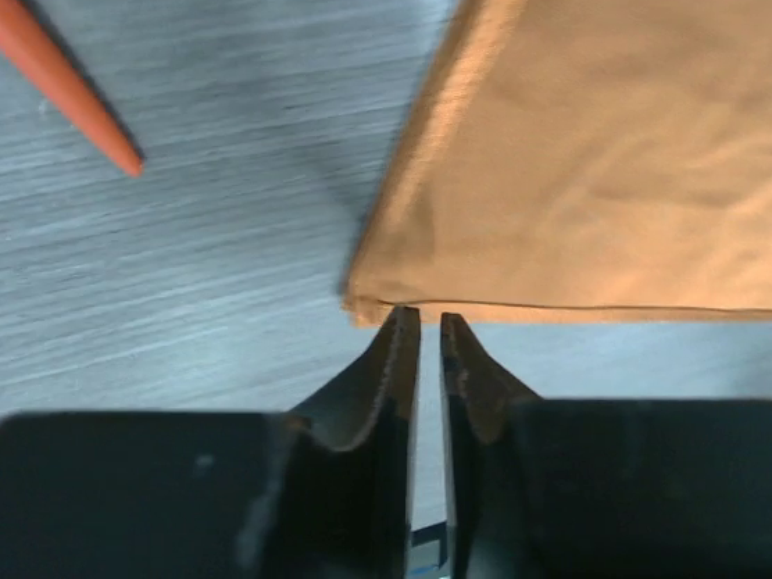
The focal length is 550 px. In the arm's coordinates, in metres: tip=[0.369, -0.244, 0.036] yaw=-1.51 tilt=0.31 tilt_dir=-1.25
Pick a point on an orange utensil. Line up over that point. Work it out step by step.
Orange utensil: at (20, 38)
Spot straight below the gripper: (407, 261)
Gap right in the image ≈ -0.065 m
Gap up in the image ≈ 0.080 m
Image right, in the arm's axes = (cos(yaw), sin(yaw)) = (cos(-1.51), sin(-1.51)) = (0.061, -0.998)
Image up, in the arm's axes = (-sin(yaw), cos(yaw)) = (0.998, 0.061)
Move = gap right × image right + gap up × image up = -0.065 × (0.061, -0.998) + 0.080 × (0.998, 0.061) = (0.076, 0.070) m
New position = tip + move = (0.369, -0.244) + (0.076, 0.070) = (0.445, -0.174) m
Distance to move = √(0.076² + 0.070²) = 0.103 m
Already lined up (within 0.02 m)? 0.103 ≥ 0.02, so no
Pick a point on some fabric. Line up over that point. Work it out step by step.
Fabric: at (643, 133)
Spot straight below the gripper: (407, 261)
Gap right in the image ≈ 0.069 m
Gap up in the image ≈ 0.033 m
Image right, in the arm's axes = (cos(yaw), sin(yaw)) = (cos(-1.51), sin(-1.51)) = (0.061, -0.998)
Image up, in the arm's axes = (-sin(yaw), cos(yaw)) = (0.998, 0.061)
Move = gap right × image right + gap up × image up = 0.069 × (0.061, -0.998) + 0.033 × (0.998, 0.061) = (0.037, -0.067) m
New position = tip + move = (0.369, -0.244) + (0.037, -0.067) = (0.406, -0.311) m
Distance to move = √(0.037² + (-0.067)²) = 0.077 m
Already lined up (within 0.02 m)? 0.077 ≥ 0.02, so no
